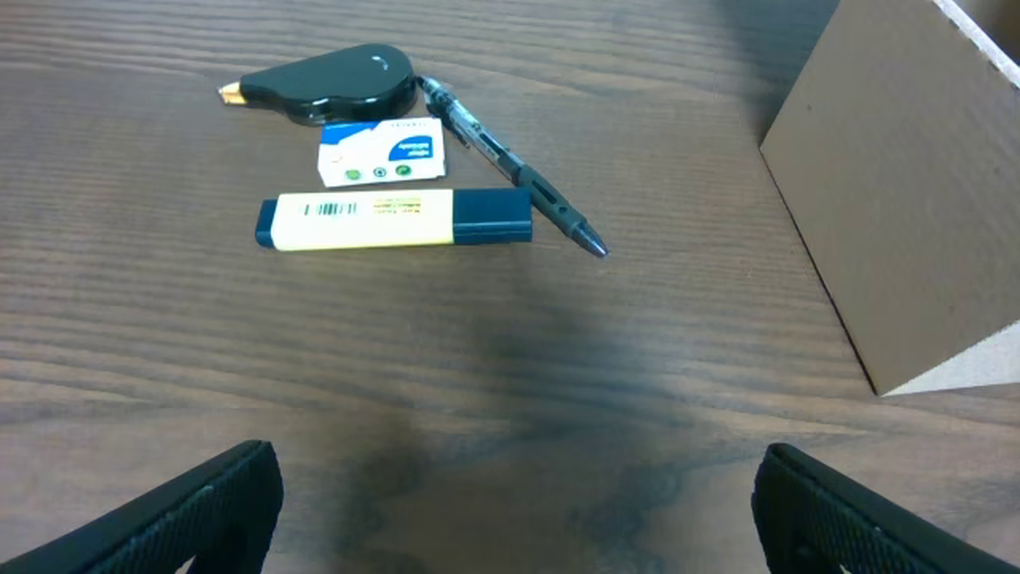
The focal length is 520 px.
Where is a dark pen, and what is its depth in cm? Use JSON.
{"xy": [443, 106], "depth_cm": 26.0}
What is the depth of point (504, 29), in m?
0.31
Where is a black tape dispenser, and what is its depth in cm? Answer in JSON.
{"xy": [348, 85], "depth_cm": 25.3}
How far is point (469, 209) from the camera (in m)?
0.22
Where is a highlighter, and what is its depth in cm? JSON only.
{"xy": [348, 220], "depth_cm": 21.5}
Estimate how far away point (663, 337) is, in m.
0.21
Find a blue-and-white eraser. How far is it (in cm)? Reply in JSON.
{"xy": [373, 152], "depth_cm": 23.3}
